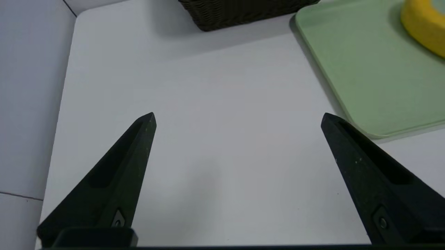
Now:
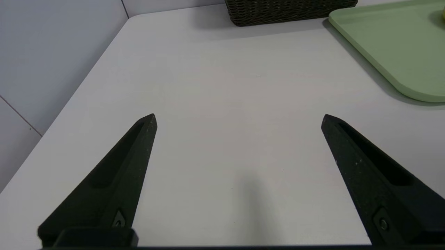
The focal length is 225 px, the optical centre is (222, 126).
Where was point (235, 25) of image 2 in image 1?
[200, 30]
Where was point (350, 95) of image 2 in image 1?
[313, 130]
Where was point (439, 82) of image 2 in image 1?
[385, 111]
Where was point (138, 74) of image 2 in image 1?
[111, 111]
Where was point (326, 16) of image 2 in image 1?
[293, 12]
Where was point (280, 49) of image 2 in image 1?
[249, 68]
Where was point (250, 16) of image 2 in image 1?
[215, 21]
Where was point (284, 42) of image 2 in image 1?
[252, 56]
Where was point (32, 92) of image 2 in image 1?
[12, 163]
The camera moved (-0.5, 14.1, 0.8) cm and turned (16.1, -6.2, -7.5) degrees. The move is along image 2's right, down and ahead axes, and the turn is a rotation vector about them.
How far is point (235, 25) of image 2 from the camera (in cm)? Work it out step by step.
In image 1: (200, 30)
Lens distortion: small
Without the rotation = (200, 30) rotated by (-16.1, 6.2, 7.5) degrees = (233, 98)
Shift in y = 98 − 25 = 73 px
Pixels from centre = 98 − 126 = -28 px
Depth = (focal length × move down − pixels from centre × move ahead) / shift = (225 × 14.1 − (-28) × 0.8) / 73 = (3172.5 − (-22.4)) / 73 = 3194.9 / 73 = 43.8 cm
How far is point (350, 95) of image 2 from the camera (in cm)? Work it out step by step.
In image 1: (313, 130)
Lens distortion: small
Without the rotation = (313, 130) rotated by (-16.1, 6.2, 7.5) degrees = (343, 212)
Shift in y = 212 − 95 = 117 px
Pixels from centre = 212 − 126 = 86 px
Depth = (focal length × move down − pixels from centre × move ahead) / shift = (225 × 14.1 − 86 × 0.8) / 117 = (3172.5 − 68.8) / 117 = 3103.7 / 117 = 26.5 cm
